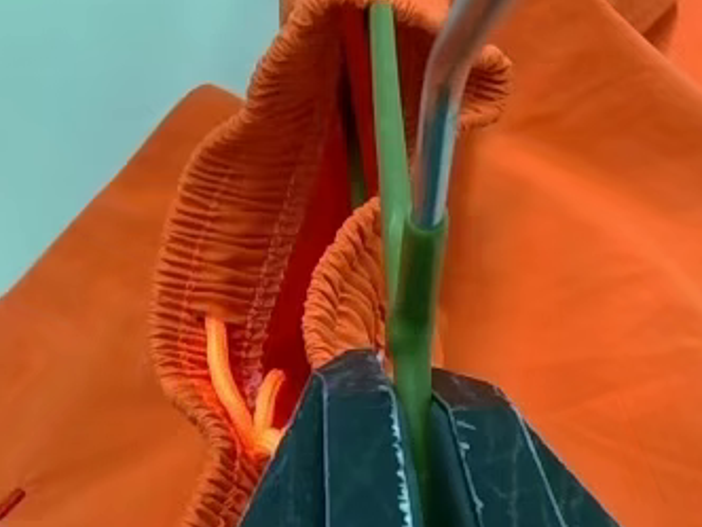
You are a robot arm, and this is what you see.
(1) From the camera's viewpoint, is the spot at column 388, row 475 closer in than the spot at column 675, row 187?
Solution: Yes.
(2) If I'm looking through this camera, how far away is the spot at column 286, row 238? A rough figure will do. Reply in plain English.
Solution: It's roughly 14 centimeters from the lens.
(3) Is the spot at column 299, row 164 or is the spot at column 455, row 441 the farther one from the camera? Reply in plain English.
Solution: The farther one is the spot at column 299, row 164.
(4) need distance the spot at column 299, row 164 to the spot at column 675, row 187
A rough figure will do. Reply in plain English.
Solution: Approximately 12 centimeters.
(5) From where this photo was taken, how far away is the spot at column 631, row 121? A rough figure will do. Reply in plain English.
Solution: Somewhere near 22 centimeters.
